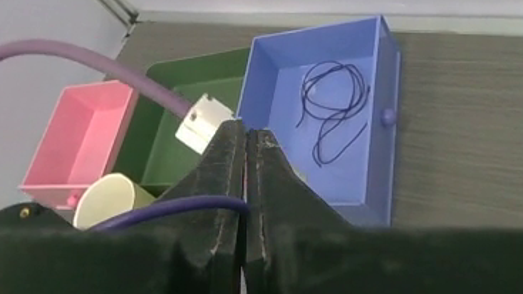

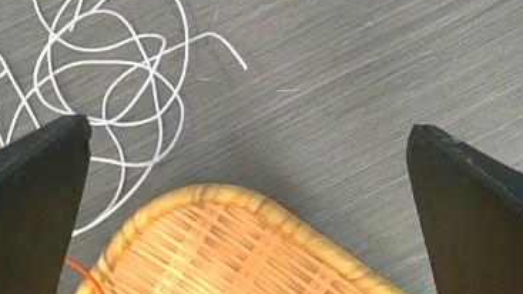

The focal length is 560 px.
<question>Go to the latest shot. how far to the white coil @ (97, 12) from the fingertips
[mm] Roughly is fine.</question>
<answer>183</answer>
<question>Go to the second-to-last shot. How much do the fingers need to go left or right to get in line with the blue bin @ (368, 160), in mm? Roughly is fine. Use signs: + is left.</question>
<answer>-108</answer>
